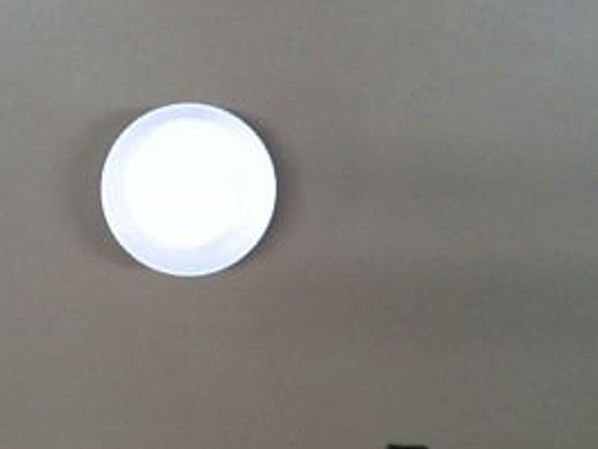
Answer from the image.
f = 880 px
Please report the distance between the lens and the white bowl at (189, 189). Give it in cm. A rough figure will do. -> 64 centimeters.
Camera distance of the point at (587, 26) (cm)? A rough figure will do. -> 65 centimeters.
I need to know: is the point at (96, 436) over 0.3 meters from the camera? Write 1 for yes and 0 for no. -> 1
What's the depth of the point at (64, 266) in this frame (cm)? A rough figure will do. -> 64 centimeters.
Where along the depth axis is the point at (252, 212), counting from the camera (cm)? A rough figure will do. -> 63 centimeters.
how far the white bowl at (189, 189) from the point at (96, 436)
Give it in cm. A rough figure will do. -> 20 centimeters.
